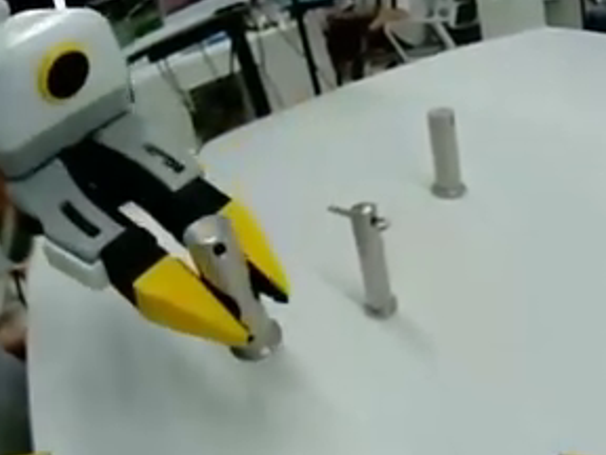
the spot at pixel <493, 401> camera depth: 0.171 m.
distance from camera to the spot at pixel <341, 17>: 2.169 m.
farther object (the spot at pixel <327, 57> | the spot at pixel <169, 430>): The spot at pixel <327, 57>.
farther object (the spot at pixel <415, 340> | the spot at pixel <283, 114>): The spot at pixel <283, 114>.
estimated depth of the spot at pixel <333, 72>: 2.236 m.
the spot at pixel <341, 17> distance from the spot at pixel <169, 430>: 2.325 m.
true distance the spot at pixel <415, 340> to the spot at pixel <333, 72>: 2.201 m.
